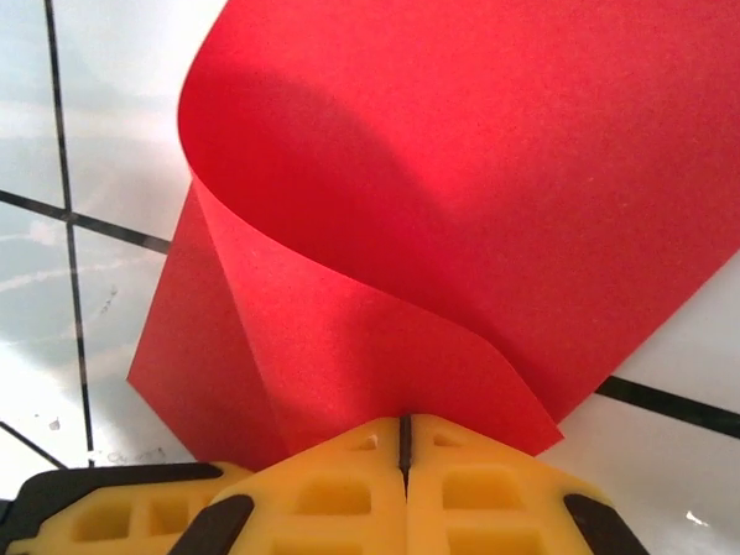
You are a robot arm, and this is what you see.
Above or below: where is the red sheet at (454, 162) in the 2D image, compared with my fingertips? above
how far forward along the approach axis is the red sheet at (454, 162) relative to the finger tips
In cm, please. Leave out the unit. 1.3
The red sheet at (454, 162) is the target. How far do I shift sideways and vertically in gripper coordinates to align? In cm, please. 0.8 to the right, 5.1 up
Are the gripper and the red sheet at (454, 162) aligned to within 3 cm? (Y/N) N
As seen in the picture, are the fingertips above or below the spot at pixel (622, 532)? above
